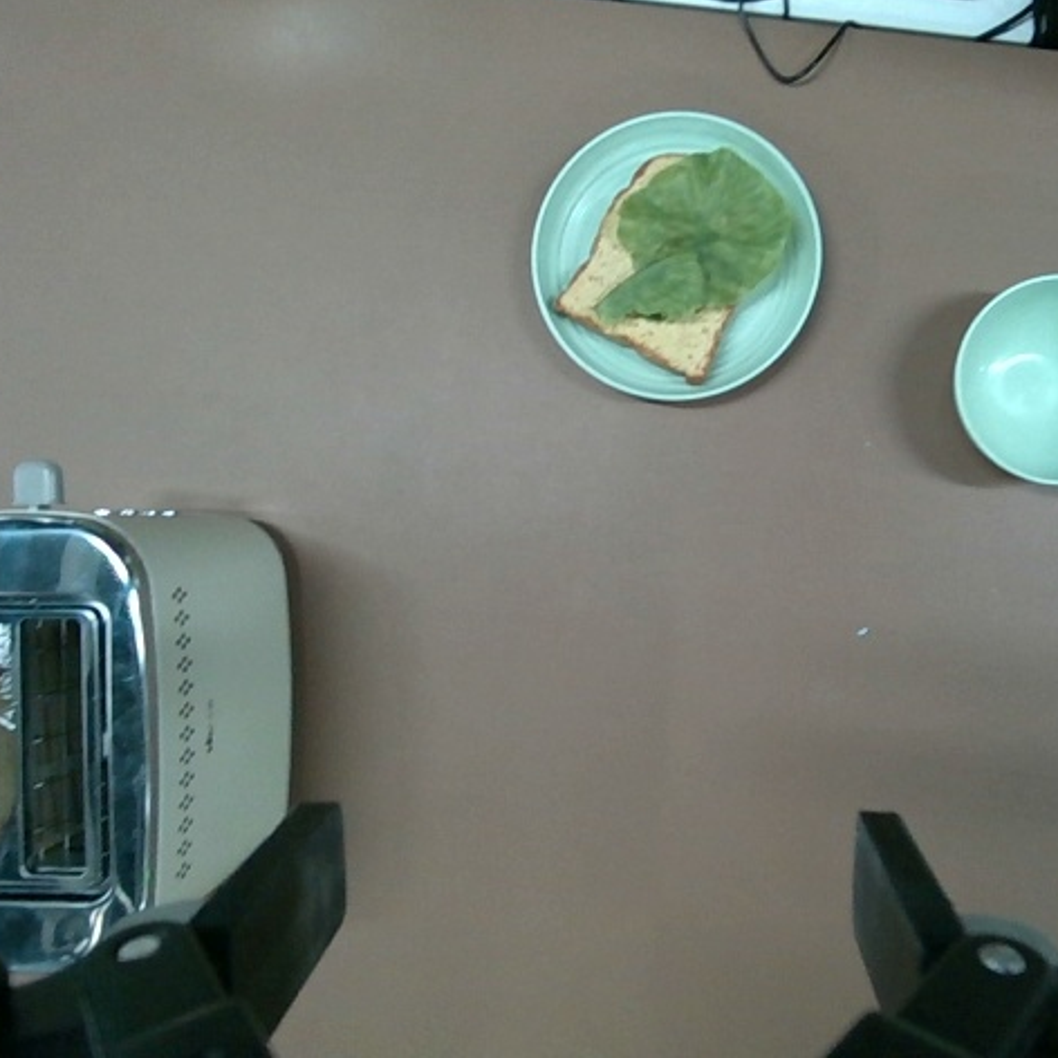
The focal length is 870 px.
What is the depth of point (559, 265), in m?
0.612
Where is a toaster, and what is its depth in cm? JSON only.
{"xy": [126, 626], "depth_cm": 46.4}
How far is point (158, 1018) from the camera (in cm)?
9.0
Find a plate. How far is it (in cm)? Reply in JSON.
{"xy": [765, 328], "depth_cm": 60.5}
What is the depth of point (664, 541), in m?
0.619
